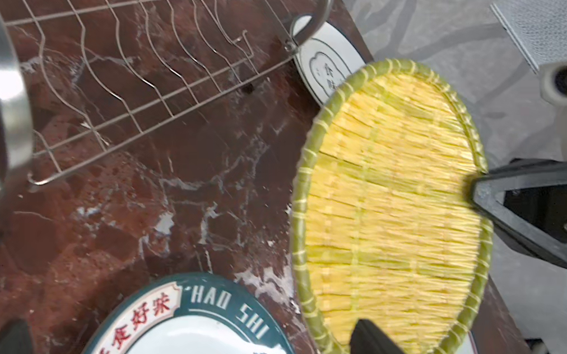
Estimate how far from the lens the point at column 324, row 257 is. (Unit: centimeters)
The point at column 324, row 257 sits about 21.7 centimeters away.
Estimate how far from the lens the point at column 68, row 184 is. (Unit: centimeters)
The point at column 68, row 184 sits about 25.8 centimeters away.
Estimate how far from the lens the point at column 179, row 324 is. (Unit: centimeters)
The point at column 179, row 324 sits about 28.2 centimeters away.
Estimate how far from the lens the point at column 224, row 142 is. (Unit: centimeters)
The point at column 224, row 142 sits about 39.2 centimeters away.
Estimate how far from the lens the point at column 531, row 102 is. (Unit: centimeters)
The point at column 531, row 102 sits about 70.4 centimeters away.
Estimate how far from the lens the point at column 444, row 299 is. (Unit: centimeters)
The point at column 444, row 299 sits about 28.2 centimeters away.
